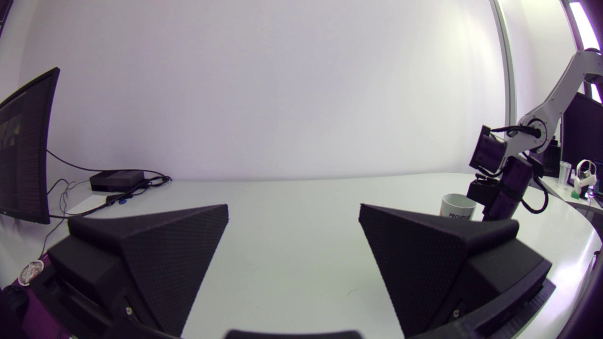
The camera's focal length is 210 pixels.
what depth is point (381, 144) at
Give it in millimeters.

around 815 millimeters

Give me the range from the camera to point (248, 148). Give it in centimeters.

around 78.3 centimeters

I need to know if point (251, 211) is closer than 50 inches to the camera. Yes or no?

yes

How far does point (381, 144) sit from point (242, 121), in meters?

around 0.551 meters

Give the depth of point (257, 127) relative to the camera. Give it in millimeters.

around 771 millimeters

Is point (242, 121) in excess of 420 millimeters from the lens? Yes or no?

yes

